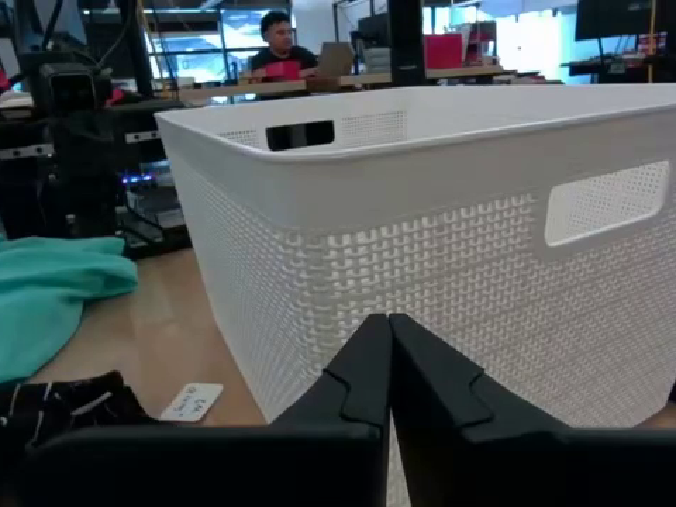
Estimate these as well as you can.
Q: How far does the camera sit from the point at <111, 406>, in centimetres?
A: Around 35.1 centimetres.
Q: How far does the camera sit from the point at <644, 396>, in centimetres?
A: Around 30.0 centimetres.
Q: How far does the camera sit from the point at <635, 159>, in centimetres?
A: Around 19.6 centimetres.
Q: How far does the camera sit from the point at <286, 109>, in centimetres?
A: Around 48.7 centimetres.
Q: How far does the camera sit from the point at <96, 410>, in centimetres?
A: Around 34.3 centimetres.
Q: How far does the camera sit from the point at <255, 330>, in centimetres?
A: Around 27.4 centimetres.
